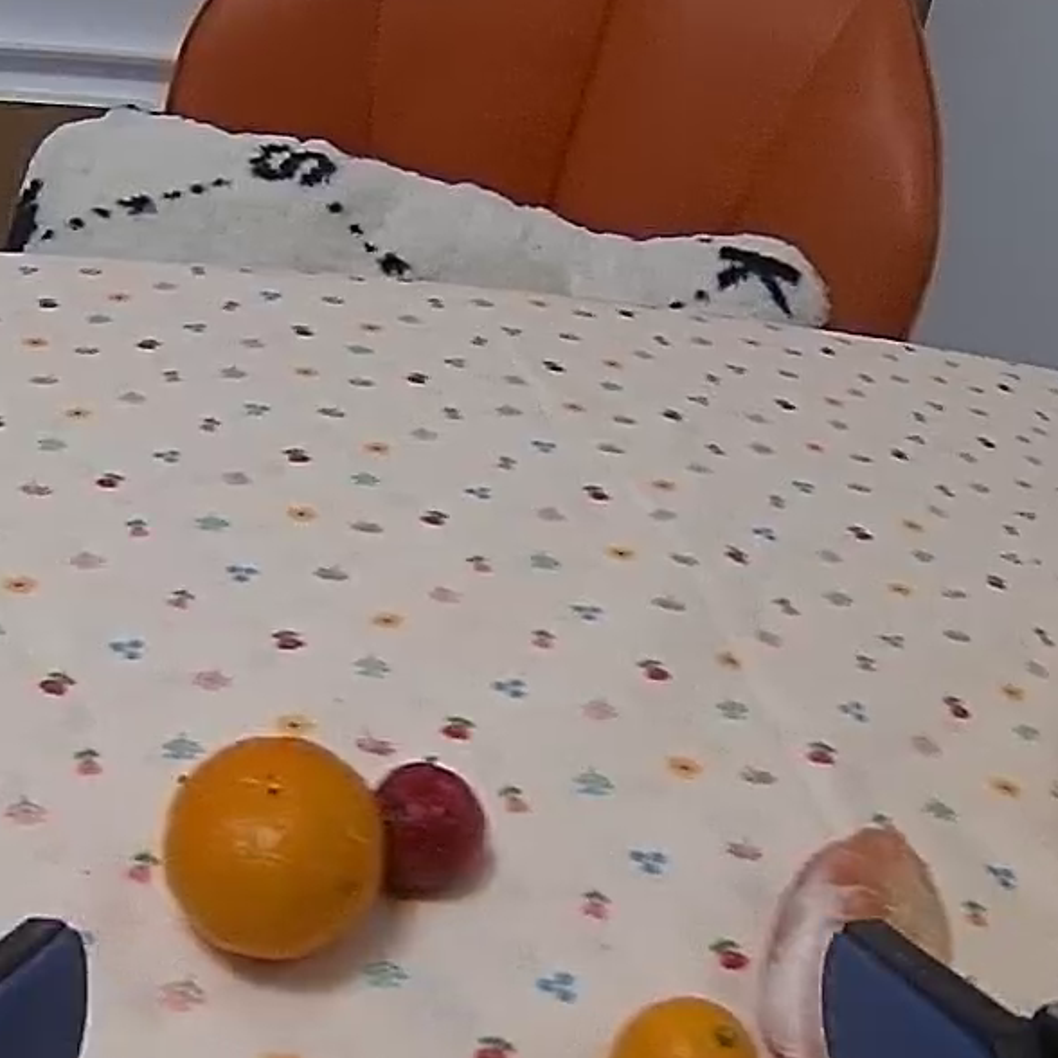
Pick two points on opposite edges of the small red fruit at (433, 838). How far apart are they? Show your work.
Actual span ≈ 2.6 cm
Edges: (426, 762), (440, 898)
Span in the image = √((440 − 426)² + (898 − 762)²) = 137 px
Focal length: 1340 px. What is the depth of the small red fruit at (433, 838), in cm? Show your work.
Distance from the camera = focal length × actual span ÷ span in the image = 1340 × 2.6 ÷ 137 = 25.4 cm
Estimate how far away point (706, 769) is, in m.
0.303
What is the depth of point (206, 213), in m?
0.719
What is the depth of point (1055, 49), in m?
1.413
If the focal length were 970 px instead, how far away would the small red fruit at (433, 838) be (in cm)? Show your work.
Distance from the camera = focal length × actual span ÷ span in the image = 970 × 2.6 ÷ 137 = 18.4 cm
